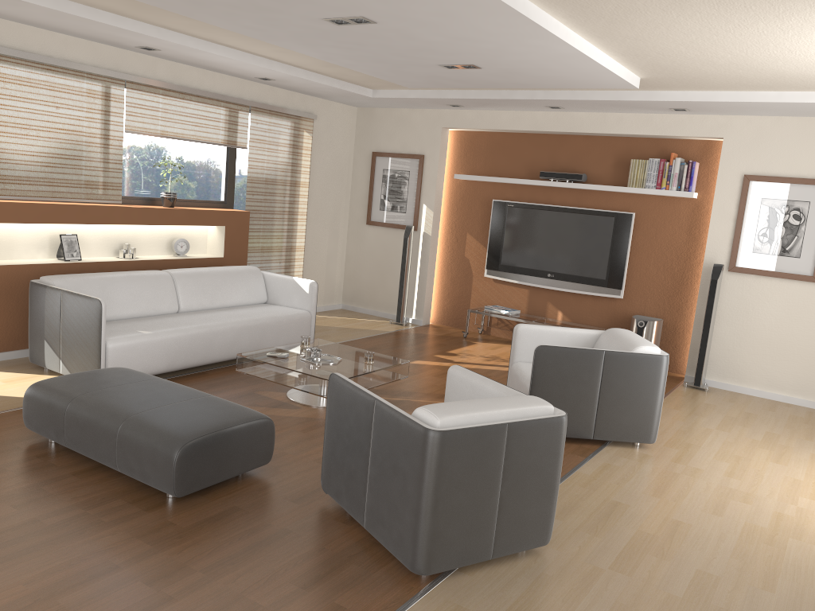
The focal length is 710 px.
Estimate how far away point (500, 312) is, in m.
7.823
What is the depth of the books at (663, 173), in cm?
693.9
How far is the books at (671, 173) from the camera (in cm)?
689.2
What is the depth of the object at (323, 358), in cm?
511.1
